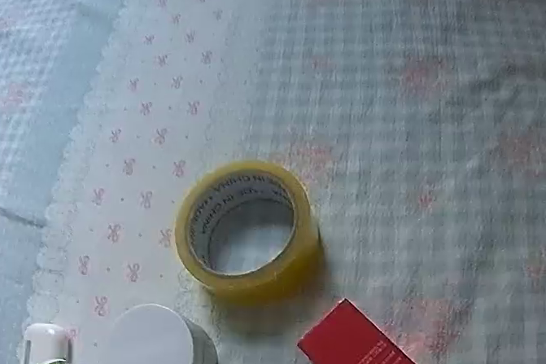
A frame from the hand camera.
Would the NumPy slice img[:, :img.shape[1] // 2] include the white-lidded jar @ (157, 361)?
yes
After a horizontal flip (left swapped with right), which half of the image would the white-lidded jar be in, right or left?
right
